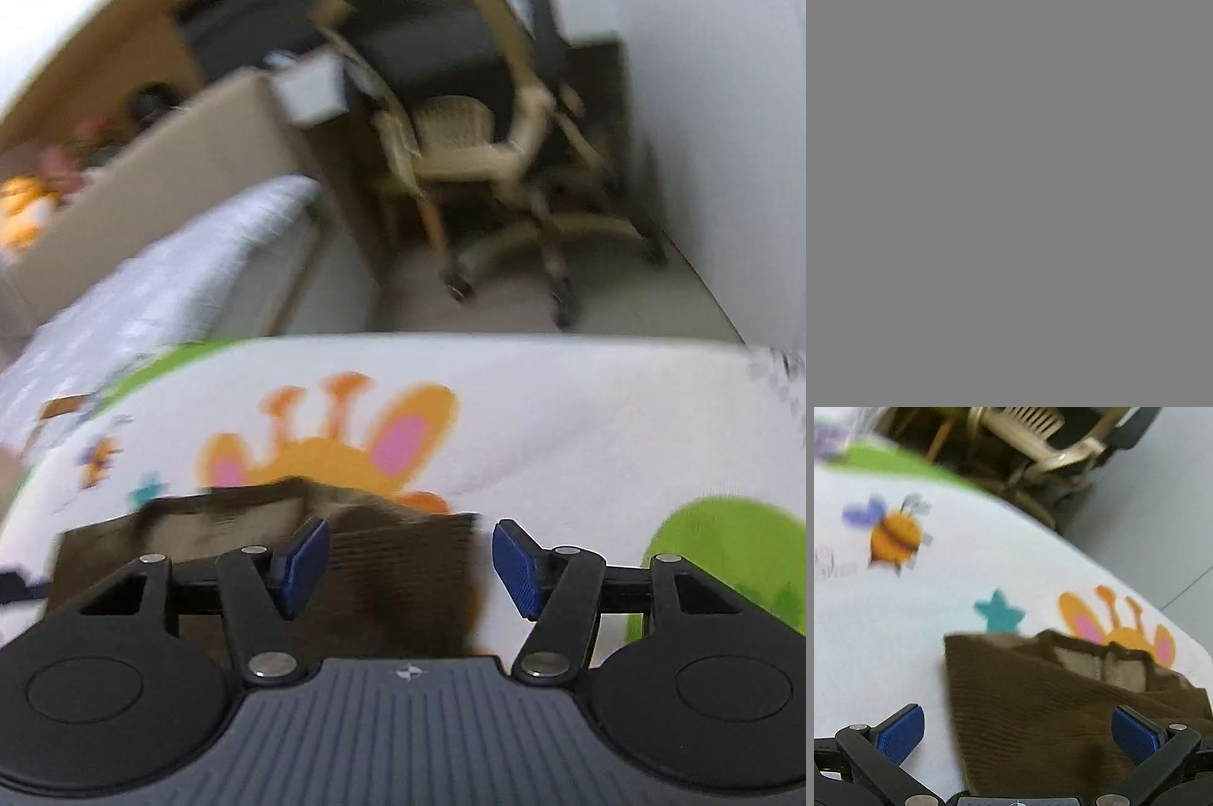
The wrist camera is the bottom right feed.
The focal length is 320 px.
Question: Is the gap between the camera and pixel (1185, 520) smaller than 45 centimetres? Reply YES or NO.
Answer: NO

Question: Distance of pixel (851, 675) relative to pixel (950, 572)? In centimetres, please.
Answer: 10.9 centimetres

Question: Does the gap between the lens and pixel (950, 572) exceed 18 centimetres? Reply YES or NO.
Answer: YES

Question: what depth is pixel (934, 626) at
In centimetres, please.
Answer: 20.1 centimetres

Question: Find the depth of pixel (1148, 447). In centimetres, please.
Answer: 115.1 centimetres

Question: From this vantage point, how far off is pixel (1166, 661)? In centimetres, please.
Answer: 32.9 centimetres

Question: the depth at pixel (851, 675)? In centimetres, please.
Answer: 15.2 centimetres

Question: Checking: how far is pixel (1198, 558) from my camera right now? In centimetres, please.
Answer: 87.8 centimetres

